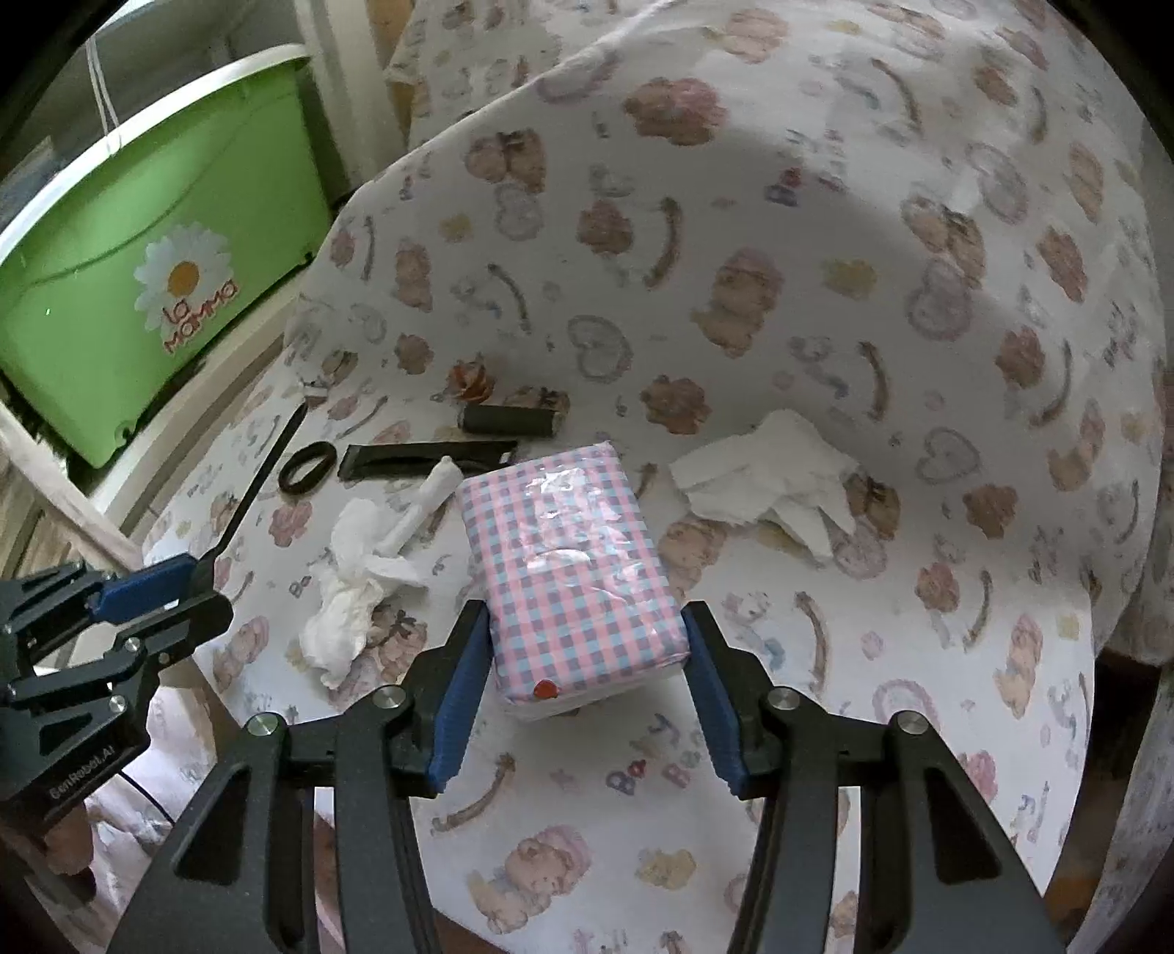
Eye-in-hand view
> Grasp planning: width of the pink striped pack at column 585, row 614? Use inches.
My estimate is 1.8 inches.
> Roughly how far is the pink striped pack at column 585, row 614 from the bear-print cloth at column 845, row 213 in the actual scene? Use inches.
5.6 inches
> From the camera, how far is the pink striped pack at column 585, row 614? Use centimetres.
Estimated at 10.6 centimetres.
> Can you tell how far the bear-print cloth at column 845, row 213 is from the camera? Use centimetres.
10.4 centimetres, roughly.
